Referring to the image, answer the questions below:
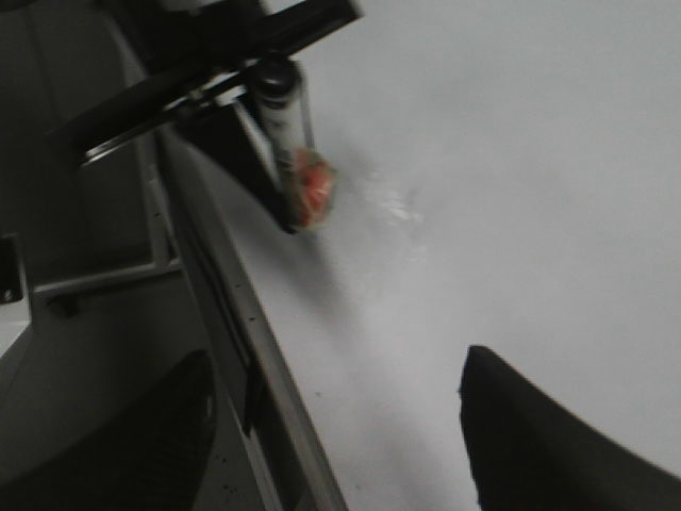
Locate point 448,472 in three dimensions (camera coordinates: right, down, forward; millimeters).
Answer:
(59, 130, 300)

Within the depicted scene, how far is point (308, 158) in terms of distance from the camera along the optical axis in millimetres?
240

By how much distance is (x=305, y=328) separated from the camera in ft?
1.218

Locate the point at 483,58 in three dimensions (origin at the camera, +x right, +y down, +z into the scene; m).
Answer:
(0.093, -0.125, 0.352)

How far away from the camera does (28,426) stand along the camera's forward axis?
1.173m

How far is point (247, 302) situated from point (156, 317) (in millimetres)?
942

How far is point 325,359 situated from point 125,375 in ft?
3.227

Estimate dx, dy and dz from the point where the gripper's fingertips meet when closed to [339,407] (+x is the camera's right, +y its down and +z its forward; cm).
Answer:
(-0.4, 7.5, 22.5)

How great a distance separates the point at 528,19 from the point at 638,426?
250 millimetres

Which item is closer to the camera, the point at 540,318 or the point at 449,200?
the point at 540,318

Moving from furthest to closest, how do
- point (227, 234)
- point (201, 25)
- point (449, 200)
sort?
point (227, 234) → point (449, 200) → point (201, 25)

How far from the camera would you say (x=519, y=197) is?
1.037 feet

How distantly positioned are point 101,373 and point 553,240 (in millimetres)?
1164

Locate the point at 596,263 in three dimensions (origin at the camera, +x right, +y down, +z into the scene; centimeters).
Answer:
(13.6, 1.0, 28.4)

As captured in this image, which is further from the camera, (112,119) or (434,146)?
(434,146)

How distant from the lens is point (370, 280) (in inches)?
14.08

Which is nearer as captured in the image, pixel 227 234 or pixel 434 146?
pixel 434 146

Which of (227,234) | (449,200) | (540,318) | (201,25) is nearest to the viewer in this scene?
(201,25)

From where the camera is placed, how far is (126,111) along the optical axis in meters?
0.209

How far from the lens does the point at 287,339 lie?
0.375 metres

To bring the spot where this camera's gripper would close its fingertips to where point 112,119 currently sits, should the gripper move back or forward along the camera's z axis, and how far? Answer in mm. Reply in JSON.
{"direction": "forward", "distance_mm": 91}

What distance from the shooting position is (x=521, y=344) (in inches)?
11.61

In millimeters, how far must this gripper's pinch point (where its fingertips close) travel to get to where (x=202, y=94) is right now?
152

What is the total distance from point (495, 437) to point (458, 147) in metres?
0.276

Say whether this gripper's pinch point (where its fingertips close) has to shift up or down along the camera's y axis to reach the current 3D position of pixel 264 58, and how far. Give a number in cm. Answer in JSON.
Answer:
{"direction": "up", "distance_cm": 10.6}

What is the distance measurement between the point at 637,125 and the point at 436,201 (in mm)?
121

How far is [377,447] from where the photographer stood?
324 millimetres
